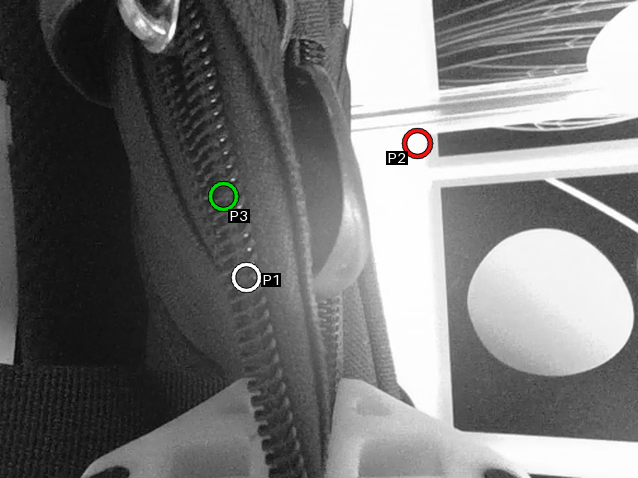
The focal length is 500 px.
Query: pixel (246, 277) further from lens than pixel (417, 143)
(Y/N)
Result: N
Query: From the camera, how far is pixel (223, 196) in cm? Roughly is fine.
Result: About 7 centimeters
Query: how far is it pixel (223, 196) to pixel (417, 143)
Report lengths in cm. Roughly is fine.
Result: About 66 centimeters
